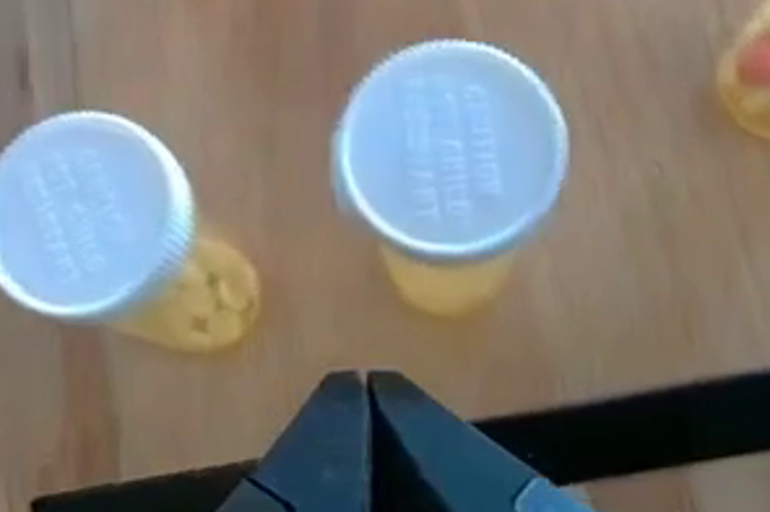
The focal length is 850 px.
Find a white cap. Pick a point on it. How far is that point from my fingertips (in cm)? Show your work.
Where the fingertips would meet: at (378, 404), depth ~ 10.9 cm
White cap: at (84, 204), depth ~ 10.4 cm
Forward = object depth - fingertip depth = 10.4 - 10.9 = -0.5 cm
Right of the fingertips ~ -3.7 cm
Down from the fingertips ~ -2.5 cm
Distance = sqrt(forward**2 + right**2 + down**2) = sqrt((-0.5)**2 + (-3.7)**2 + (-2.5)**2) = 4.5 cm
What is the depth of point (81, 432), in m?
0.316
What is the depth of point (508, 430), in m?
0.120
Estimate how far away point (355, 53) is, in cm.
17.0
